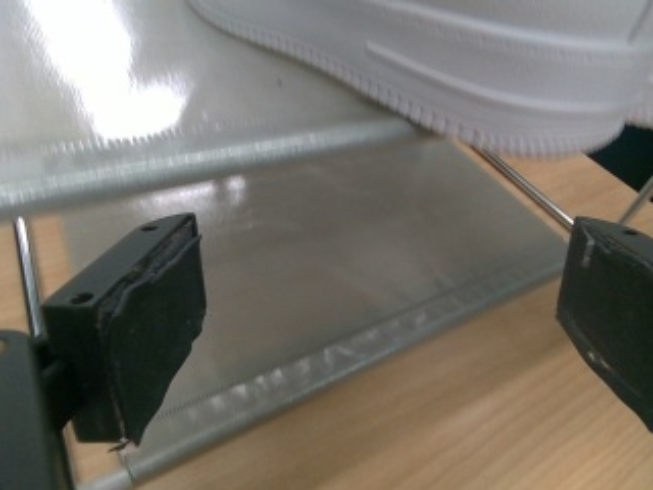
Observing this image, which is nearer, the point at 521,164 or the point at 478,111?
the point at 478,111

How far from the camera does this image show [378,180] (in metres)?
0.461

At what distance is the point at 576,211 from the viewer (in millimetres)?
483

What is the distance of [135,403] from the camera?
2.94 inches

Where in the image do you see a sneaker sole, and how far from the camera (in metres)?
[494,70], 0.139 metres

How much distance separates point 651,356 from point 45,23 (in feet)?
0.753

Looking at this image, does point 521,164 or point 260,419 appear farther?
point 521,164

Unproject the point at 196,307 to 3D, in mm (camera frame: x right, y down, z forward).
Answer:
(-28, 13, 98)

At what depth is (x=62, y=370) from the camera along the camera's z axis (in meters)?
0.067

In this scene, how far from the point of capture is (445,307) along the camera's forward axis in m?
0.358

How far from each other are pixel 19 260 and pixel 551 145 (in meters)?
0.357

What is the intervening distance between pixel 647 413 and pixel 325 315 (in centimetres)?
27.1

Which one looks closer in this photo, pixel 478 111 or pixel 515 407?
pixel 478 111

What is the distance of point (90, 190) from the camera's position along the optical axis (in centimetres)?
12.6

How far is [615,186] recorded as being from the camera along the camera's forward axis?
0.531 metres

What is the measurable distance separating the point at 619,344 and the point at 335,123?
0.113 m

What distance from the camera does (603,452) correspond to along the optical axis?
0.292 metres

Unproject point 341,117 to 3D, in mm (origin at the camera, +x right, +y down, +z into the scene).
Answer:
(6, -47, 163)
